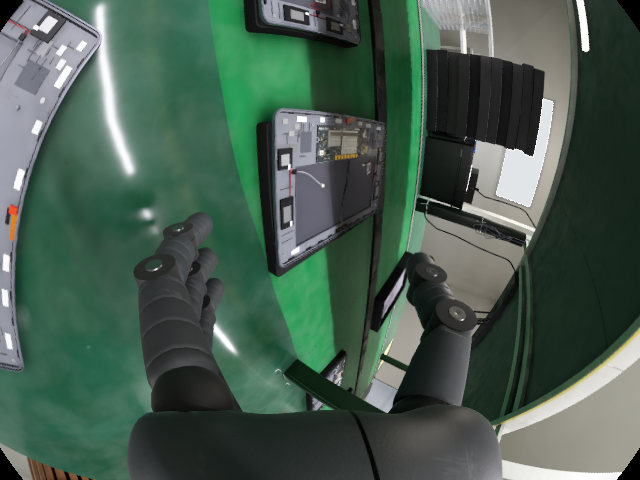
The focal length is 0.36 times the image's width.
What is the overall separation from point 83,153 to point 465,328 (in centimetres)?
25.5

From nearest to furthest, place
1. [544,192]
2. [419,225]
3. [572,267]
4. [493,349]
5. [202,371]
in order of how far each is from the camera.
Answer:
[202,371], [572,267], [493,349], [419,225], [544,192]

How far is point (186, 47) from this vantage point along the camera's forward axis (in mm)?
125

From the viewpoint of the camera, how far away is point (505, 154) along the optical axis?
8.413 ft

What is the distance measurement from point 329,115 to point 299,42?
110mm

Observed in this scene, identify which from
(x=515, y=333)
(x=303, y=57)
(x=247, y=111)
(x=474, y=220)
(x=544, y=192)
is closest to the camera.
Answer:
(x=247, y=111)

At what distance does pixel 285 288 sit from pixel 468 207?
1756mm

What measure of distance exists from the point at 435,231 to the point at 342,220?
4396 mm

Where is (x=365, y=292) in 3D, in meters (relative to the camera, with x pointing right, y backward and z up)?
(0.147, -0.720, -0.170)

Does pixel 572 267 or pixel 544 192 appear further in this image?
pixel 544 192

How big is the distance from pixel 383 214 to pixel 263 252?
42.1cm

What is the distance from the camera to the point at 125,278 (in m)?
0.154

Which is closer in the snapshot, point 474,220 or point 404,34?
point 404,34

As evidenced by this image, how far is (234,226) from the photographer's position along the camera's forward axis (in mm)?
245

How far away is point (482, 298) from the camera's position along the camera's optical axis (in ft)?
13.348

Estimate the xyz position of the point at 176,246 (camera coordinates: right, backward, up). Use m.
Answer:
(-0.058, -0.081, -0.003)

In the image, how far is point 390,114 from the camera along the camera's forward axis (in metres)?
0.473

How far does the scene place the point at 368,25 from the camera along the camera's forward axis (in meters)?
0.295

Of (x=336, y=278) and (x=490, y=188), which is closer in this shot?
(x=336, y=278)

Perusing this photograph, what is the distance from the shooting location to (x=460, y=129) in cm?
67.0

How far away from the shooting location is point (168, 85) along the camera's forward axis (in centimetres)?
13.1

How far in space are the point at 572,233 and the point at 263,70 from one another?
687 millimetres

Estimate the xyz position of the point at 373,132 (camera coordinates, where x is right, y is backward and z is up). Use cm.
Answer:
(9.8, -38.2, 19.7)
